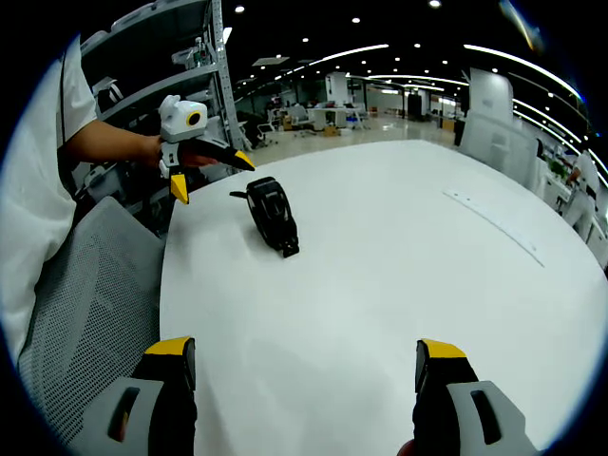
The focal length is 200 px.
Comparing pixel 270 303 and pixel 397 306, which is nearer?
pixel 397 306

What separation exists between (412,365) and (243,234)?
302 millimetres

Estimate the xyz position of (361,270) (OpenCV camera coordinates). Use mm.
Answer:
(63, 35, 227)

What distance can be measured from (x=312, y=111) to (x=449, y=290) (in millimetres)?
5119

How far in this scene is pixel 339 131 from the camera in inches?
155.45

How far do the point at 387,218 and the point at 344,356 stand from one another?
227 mm

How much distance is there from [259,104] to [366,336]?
637.5cm

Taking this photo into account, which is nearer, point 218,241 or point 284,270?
point 284,270

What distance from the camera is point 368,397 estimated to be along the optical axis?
0.394 ft

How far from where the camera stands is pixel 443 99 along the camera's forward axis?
3.613 m

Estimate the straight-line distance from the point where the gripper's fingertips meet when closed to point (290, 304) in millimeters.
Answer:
80

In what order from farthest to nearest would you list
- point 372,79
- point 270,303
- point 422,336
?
point 372,79, point 270,303, point 422,336

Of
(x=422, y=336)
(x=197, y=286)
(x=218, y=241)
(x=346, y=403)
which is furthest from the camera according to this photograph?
(x=218, y=241)

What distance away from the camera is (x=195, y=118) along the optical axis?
25.1 cm

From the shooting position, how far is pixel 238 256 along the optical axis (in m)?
0.280

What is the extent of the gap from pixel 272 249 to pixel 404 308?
192 mm

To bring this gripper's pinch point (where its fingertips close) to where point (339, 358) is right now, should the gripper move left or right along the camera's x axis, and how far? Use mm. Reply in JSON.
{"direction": "right", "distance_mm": 24}

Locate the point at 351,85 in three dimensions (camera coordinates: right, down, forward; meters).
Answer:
(1.290, -4.548, 4.552)

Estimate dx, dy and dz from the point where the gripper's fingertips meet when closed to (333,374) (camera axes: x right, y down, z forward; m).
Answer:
(0.018, 0.051, 0.015)

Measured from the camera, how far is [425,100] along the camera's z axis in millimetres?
4081

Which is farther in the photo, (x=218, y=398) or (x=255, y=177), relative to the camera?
(x=255, y=177)

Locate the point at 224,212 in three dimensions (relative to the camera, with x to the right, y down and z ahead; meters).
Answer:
(-0.176, -0.059, 0.401)

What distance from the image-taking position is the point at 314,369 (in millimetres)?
146

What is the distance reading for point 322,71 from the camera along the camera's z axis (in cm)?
444.9

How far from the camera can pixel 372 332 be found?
6.50 inches

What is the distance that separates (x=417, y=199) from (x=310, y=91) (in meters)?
6.375

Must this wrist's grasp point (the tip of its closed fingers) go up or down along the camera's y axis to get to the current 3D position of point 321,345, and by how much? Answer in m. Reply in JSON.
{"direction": "down", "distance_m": 0.032}
